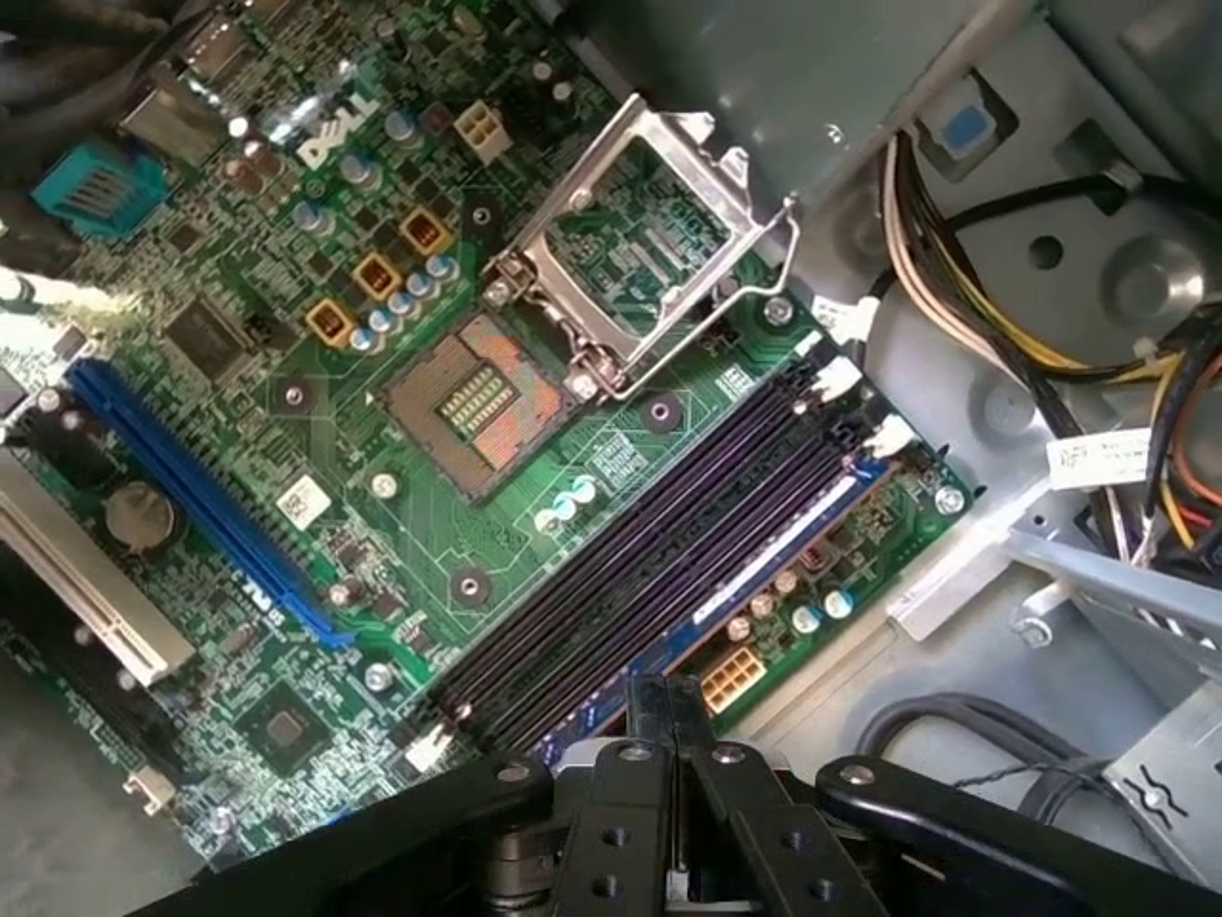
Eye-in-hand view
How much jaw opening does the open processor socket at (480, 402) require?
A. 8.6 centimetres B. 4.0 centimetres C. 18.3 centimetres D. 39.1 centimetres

B.

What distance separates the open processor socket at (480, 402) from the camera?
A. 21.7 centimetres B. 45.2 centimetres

A.

